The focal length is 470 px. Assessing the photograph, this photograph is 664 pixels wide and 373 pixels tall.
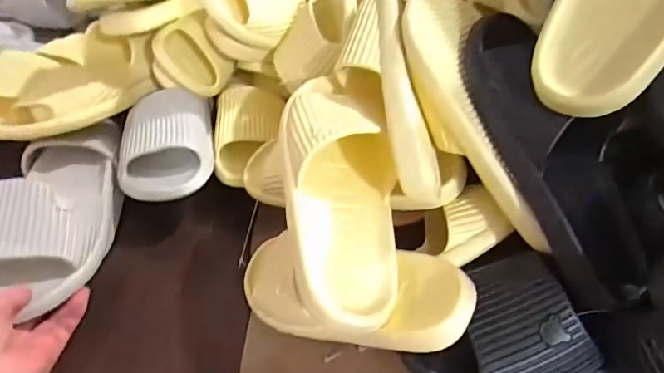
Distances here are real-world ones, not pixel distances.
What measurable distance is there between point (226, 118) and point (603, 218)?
43.8 cm

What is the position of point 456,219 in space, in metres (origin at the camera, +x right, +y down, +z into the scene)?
(0.117, 0.031, 0.440)

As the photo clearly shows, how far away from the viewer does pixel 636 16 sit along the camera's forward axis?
0.319 m

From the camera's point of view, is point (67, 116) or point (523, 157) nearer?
point (523, 157)

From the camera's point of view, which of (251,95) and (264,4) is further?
(251,95)

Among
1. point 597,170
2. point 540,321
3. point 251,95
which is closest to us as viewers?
point 540,321

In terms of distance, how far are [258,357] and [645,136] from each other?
0.394 metres

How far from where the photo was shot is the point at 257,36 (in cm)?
57.0

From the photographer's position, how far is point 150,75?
0.628m

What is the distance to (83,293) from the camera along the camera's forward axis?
454mm

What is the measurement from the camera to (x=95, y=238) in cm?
48.8

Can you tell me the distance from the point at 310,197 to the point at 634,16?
0.269m

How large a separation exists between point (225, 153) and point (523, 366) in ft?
1.349

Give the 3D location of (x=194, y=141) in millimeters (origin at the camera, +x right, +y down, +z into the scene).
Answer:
(-166, -54, 575)

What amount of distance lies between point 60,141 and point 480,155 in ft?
1.635

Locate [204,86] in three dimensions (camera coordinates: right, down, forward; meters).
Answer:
(-0.164, -0.129, 0.619)

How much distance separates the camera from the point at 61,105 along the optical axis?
1.802ft

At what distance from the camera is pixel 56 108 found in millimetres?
545

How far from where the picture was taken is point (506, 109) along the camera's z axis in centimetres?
38.1

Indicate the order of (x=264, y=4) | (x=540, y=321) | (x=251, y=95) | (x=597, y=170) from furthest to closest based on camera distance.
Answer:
(x=251, y=95) → (x=264, y=4) → (x=597, y=170) → (x=540, y=321)

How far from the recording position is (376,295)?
37.9 centimetres

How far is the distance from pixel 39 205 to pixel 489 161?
1.404 feet

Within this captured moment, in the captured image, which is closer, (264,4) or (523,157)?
(523,157)
